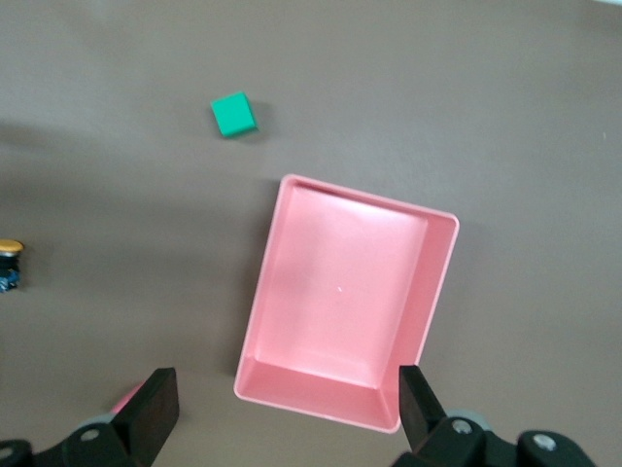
In the gripper frame, what is the left/right and up/down move toward the green cube near x=231, y=109? Answer in cm. Roughly is fine.
Answer:
left by 10; up by 19
Is 90 centimeters more than the distance from the fingertips to the pink tray near x=355, y=265? Return a boolean.
Answer:
true
how far away is the green cube near x=231, y=109 from the camera in this shot
Answer in cm. Roughly is fine.
Answer:
52
